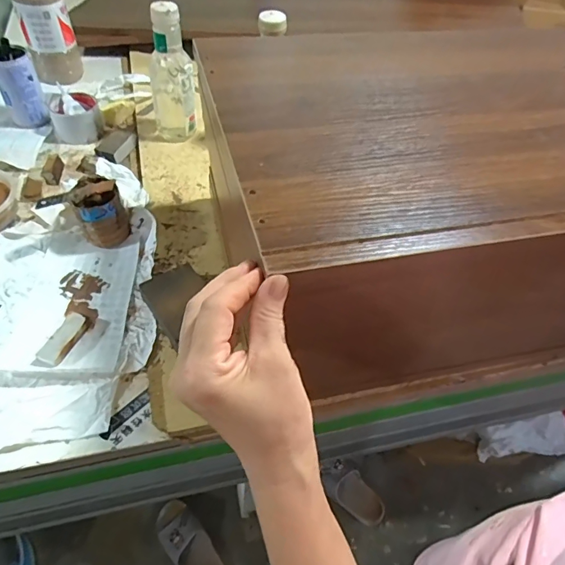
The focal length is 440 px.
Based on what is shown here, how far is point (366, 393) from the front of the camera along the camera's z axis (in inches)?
19.44

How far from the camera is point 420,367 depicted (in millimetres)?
478

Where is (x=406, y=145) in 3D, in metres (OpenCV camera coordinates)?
(0.105, -0.117, 0.375)

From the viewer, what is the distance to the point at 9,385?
1.556 ft

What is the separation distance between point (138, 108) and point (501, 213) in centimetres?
71.8

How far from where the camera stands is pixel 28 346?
19.65 inches

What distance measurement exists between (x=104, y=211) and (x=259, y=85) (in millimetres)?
273

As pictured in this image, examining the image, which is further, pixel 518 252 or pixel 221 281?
pixel 518 252

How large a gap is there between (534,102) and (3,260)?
2.164 ft

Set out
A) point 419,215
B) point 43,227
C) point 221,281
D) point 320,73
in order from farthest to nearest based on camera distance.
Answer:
point 43,227
point 320,73
point 419,215
point 221,281

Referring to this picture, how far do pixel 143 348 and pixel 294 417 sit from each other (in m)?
0.311

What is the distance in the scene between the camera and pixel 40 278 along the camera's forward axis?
57.0 centimetres

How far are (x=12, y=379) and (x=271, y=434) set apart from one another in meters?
0.375

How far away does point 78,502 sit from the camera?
0.552 meters

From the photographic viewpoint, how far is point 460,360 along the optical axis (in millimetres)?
490

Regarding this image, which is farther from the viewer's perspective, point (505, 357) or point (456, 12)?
point (456, 12)

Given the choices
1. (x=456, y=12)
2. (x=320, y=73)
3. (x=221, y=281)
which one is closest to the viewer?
(x=221, y=281)

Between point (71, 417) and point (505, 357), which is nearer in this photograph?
point (71, 417)

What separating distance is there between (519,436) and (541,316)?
689 mm

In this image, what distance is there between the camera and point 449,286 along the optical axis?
0.348 metres

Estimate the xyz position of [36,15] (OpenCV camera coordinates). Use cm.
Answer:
(-44.1, -47.8, 78.0)

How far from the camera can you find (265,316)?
0.862 feet

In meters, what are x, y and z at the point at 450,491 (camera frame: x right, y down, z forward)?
(0.477, 0.596, 1.252)
